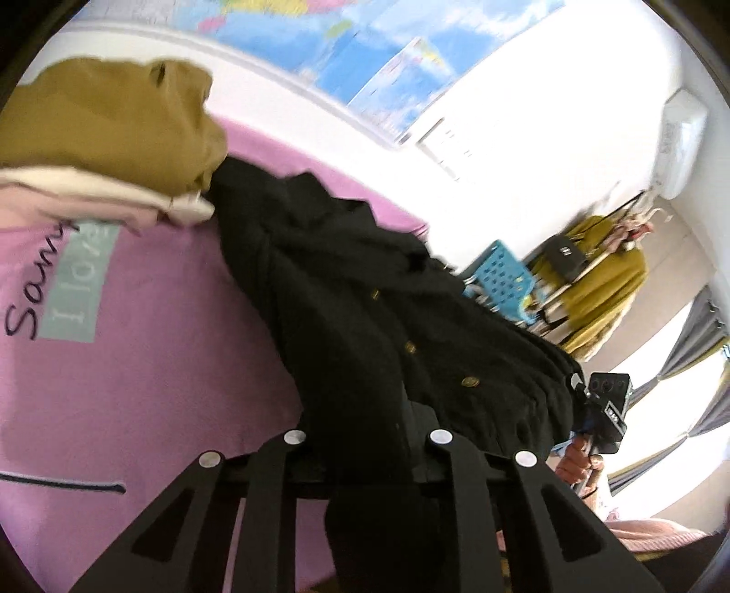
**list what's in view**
A black garment, folded cloths, a pink bedspread, a blue perforated basket, hanging mustard cloth, a black bag, a wall map, curtains and a hand with a black device.

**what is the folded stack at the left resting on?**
the pink bedspread

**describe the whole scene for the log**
Wide-angle view of a bedroom, with a dark garment with buttons stretched out in front of the camera. A person's hand is visible at the right near a black device at the garment's far end. The background has white walls and a window with curtains.

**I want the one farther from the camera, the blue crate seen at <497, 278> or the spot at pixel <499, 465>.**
blue crate seen at <497, 278>

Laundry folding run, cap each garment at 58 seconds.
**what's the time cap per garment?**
58 seconds

